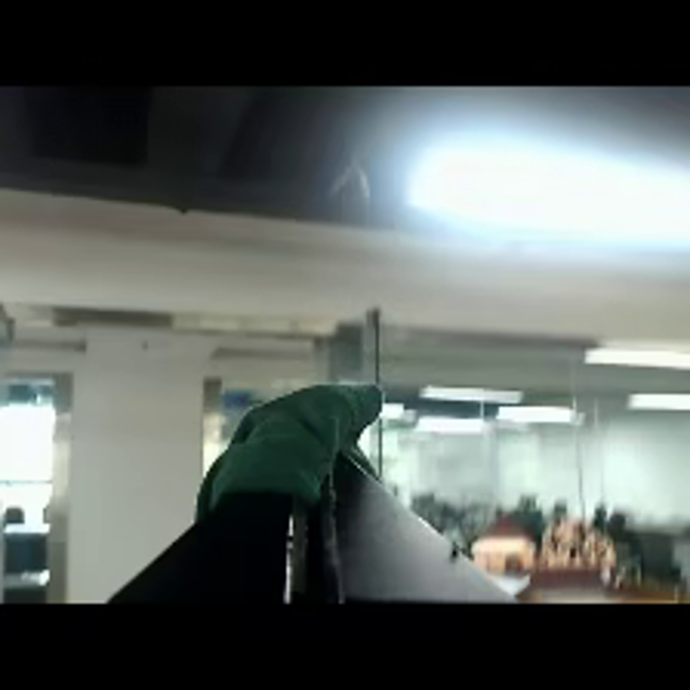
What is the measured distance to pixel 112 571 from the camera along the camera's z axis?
259.4 centimetres

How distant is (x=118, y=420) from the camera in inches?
104.96
